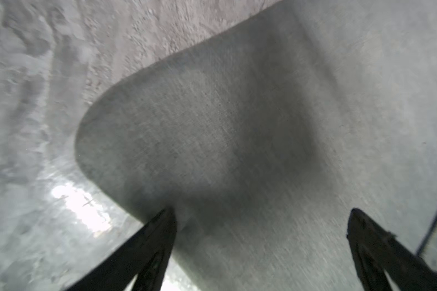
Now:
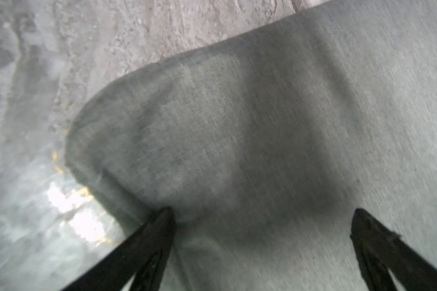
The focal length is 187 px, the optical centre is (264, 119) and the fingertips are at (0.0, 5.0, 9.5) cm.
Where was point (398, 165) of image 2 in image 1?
[369, 134]
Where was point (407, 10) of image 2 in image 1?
out of view
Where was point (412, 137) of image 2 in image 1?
[381, 108]
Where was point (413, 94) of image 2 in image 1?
[381, 69]
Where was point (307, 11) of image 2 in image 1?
out of view
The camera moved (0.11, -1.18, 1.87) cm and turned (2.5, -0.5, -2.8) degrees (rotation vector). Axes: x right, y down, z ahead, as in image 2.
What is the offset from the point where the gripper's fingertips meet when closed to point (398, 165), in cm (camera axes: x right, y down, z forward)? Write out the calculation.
Same point in image 1: (369, 134)
Lens distortion: small, but non-square pixels can throw off triangulation
Estimated depth ≈ 12.7 cm
Right of the camera ≈ 9.1 cm
Down from the camera ≈ 2.9 cm
From the fingertips = (right, down, depth) - fingertips = (9.1, 2.9, 12.7) - (0.0, 5.0, 9.5) = (9.1, -2.1, 3.2) cm
Would the fingertips close on that exact spot? no
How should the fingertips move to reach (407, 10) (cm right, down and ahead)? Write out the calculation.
Same point in image 1: out of view, so can't triangulate
Estimated depth ≈ 14.8 cm
Right of the camera ≈ 11.4 cm
Down from the camera ≈ -8.1 cm
From the fingertips = (right, down, depth) - fingertips = (11.4, -8.1, 14.8) - (0.0, 5.0, 9.5) = (11.4, -13.1, 5.3) cm
Would the fingertips close on that exact spot? no
